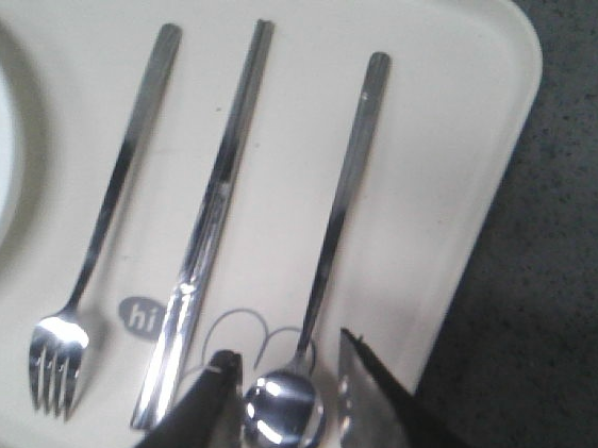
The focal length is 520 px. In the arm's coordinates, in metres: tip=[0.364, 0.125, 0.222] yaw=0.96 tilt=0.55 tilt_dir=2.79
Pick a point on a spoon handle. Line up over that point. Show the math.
Spoon handle: at (379, 63)
Where the gripper would land: (312, 375)
Offset right in the image ≈ 0.024 m
Offset up in the image ≈ 0.126 m
Image right, in the arm's axes = (cos(yaw), sin(yaw)) = (cos(0.96), sin(0.96)) = (0.574, 0.819)
Image up, in the arm's axes = (-sin(yaw), cos(yaw)) = (-0.819, 0.574)
Move = offset right × image right + offset up × image up = 0.024 × (0.574, 0.819) + 0.126 × (-0.819, 0.574) = (-0.089, 0.092) m
New position = tip + move = (0.364, 0.125) + (-0.089, 0.092) = (0.275, 0.217) m
Length of the move = √((-0.089)² + 0.092²) = 0.128 m
Lined up before the move (within 0.02 m)? 0.128 ≥ 0.02, so no
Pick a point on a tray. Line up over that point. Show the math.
Tray: at (467, 57)
Where the gripper would land: (312, 375)
Offset right in the image ≈ 0.061 m
Offset up in the image ≈ 0.126 m
Image right, in the arm's axes = (cos(yaw), sin(yaw)) = (cos(0.96), sin(0.96)) = (0.574, 0.819)
Image up, in the arm's axes = (-sin(yaw), cos(yaw)) = (-0.819, 0.574)
Move = offset right × image right + offset up × image up = 0.061 × (0.574, 0.819) + 0.126 × (-0.819, 0.574) = (-0.068, 0.122) m
New position = tip + move = (0.364, 0.125) + (-0.068, 0.122) = (0.296, 0.247) m
Length of the move = √((-0.068)² + 0.122²) = 0.140 m
Lined up before the move (within 0.02 m)? 0.140 ≥ 0.02, so no
